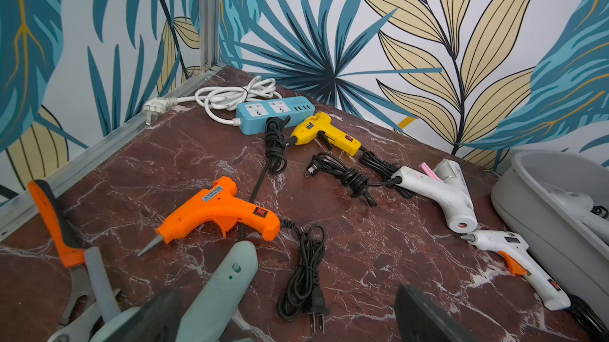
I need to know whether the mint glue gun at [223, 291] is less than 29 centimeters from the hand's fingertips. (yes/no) Yes
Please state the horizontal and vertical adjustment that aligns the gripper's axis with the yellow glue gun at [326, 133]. Right 7.5 centimeters / down 5.6 centimeters
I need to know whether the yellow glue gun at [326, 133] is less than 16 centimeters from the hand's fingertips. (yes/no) No
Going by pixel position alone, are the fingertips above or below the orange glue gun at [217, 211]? Below
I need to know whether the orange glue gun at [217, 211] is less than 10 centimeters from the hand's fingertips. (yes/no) No
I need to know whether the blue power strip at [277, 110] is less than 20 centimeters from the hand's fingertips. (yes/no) No
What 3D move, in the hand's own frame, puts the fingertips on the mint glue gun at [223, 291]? Left 6.0 centimeters / down 10.5 centimeters / forward 7.7 centimeters
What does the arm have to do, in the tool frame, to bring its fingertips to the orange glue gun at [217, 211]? Left 8.4 centimeters / down 7.6 centimeters / forward 15.4 centimeters
